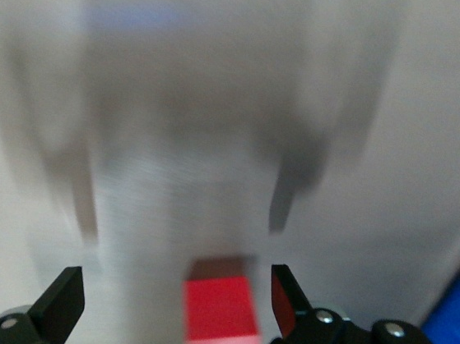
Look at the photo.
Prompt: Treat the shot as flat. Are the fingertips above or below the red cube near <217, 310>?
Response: above

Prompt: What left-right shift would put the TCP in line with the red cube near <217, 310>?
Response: right 20 mm

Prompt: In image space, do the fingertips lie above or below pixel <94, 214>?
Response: below

